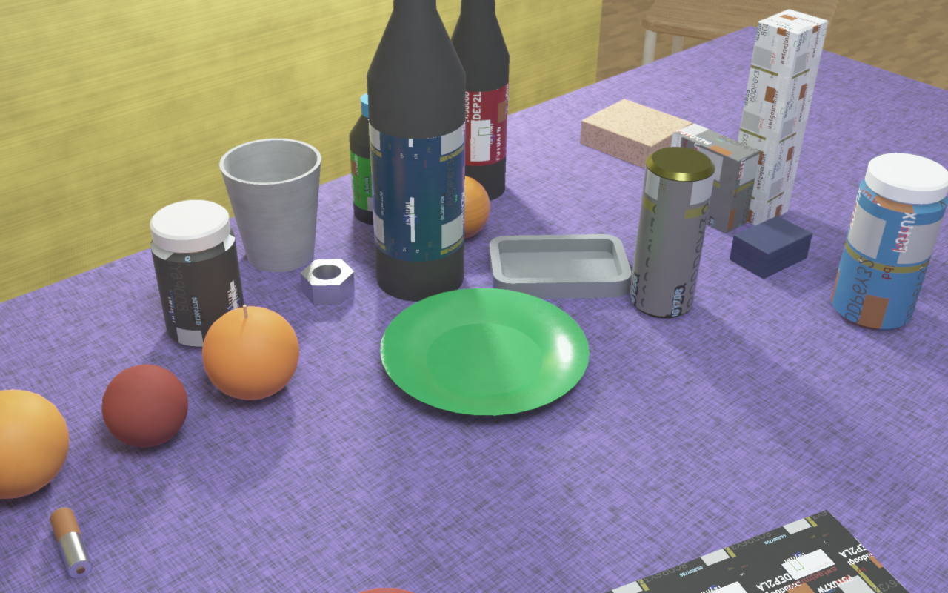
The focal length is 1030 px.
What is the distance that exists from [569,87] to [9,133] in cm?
88.2

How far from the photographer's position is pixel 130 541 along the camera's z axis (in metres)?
0.647

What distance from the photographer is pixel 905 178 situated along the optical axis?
0.777 metres

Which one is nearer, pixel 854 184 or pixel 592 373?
pixel 592 373

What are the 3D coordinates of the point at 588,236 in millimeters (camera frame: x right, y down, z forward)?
(103, -53, 926)

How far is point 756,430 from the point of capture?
29.14 inches

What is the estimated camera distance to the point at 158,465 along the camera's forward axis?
0.703 m

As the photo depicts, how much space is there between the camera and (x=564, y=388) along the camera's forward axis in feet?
2.470

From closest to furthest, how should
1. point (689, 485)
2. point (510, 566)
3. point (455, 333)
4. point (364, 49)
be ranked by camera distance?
point (510, 566) → point (689, 485) → point (455, 333) → point (364, 49)

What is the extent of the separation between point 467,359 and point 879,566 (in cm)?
34.1

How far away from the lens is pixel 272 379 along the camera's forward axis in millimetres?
732

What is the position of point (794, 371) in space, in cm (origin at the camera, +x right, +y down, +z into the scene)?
(24.7, 5.8, 79.6)

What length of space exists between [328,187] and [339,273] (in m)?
0.179

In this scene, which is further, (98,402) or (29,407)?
(98,402)

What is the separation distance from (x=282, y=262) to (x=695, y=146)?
390 millimetres

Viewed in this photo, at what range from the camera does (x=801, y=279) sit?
0.904 metres

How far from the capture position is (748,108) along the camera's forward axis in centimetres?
93.2
